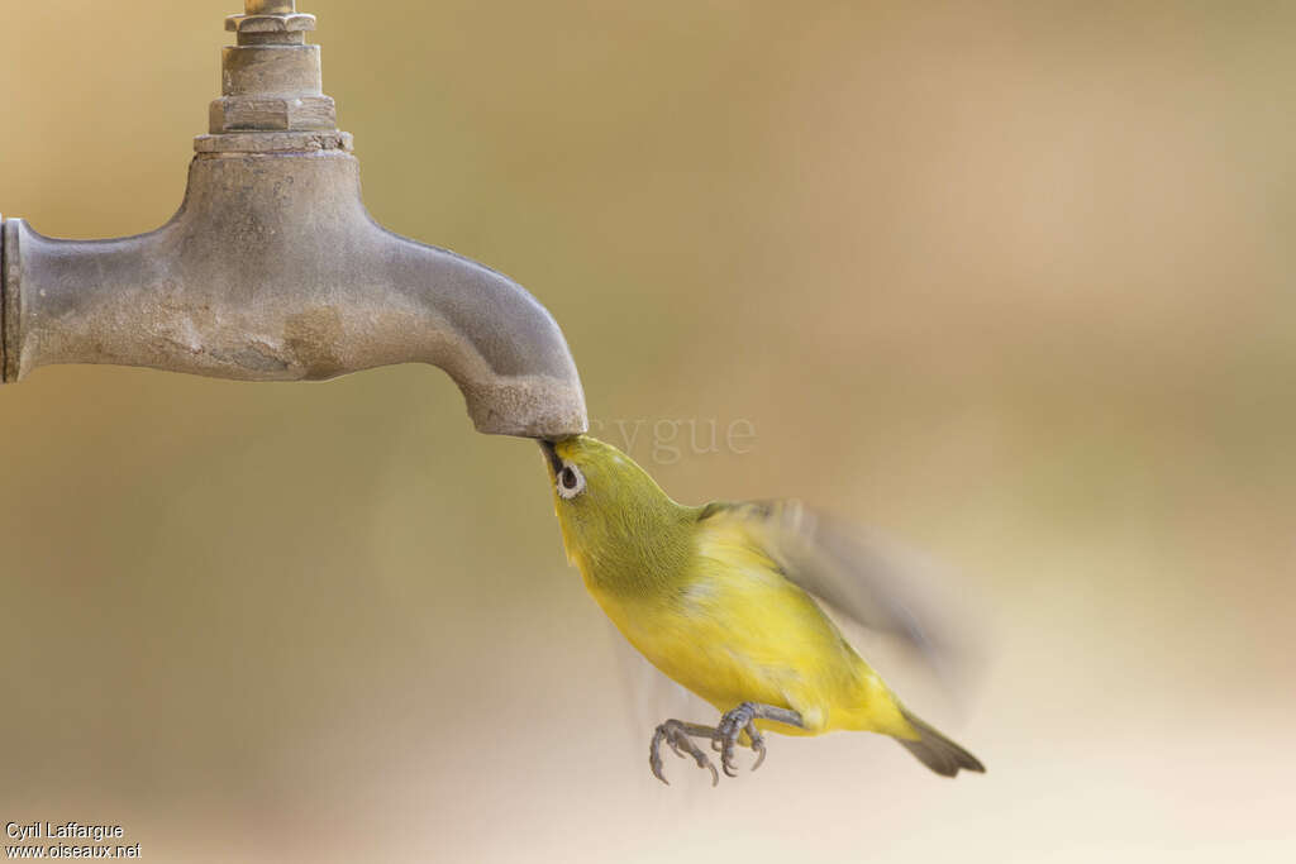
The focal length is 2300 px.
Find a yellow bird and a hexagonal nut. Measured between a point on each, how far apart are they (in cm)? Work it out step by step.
Yellow bird: pixel (733, 610), depth ~ 45.3 cm
Hexagonal nut: pixel (272, 114), depth ~ 42.0 cm
Gap in the image plane ~ 12.6 cm
Depth gap = 45.3 - 42.0 = 3.3 cm
Distance = sqrt(gap in the image plane**2 + depth gap**2) = sqrt(12.6**2 + 3.3**2) = 13.0 cm
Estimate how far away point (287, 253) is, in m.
0.42
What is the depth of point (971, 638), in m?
0.43
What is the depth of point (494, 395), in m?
0.41
